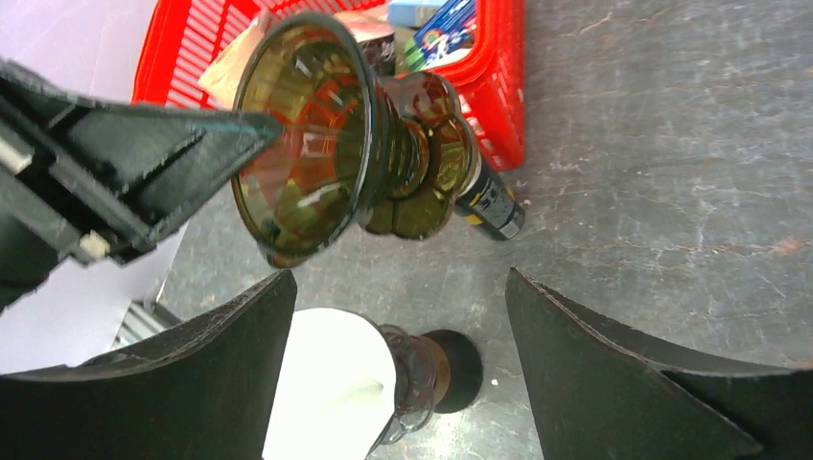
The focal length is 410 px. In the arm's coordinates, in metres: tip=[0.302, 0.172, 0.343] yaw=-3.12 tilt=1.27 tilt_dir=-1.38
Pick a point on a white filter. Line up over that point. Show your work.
White filter: pixel (334, 398)
Where the gripper would land: (554, 340)
Error right in the image: about -0.106 m
Error up in the image: about -0.046 m
Image right, in the arm's axes = (cos(yaw), sin(yaw)) = (cos(-3.12), sin(-3.12)) = (-1.000, -0.022)
Image up, in the arm's axes = (-sin(yaw), cos(yaw)) = (0.022, -1.000)
Move = error right * image right + error up * image up = -0.106 * (-1.000, -0.022) + (-0.046) * (0.022, -1.000) = (0.105, 0.048) m
Target = tip + move = (0.302, 0.172) + (0.105, 0.048) = (0.407, 0.220) m
Length of the move = sqrt(0.105^2 + 0.048^2) = 0.115 m
Lined up already (within 0.02 m)? 0.115 >= 0.02, so no
